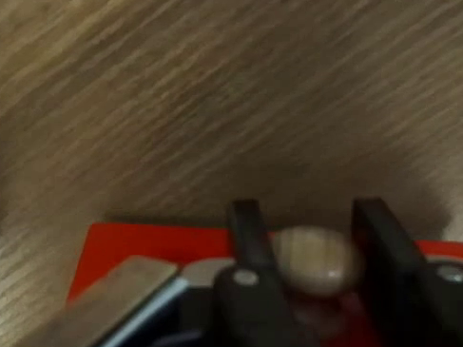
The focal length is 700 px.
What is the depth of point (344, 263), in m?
0.165
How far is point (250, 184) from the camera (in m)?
0.211
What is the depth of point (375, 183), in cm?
21.0
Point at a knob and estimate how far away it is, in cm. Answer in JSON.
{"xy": [321, 265], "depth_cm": 16.4}
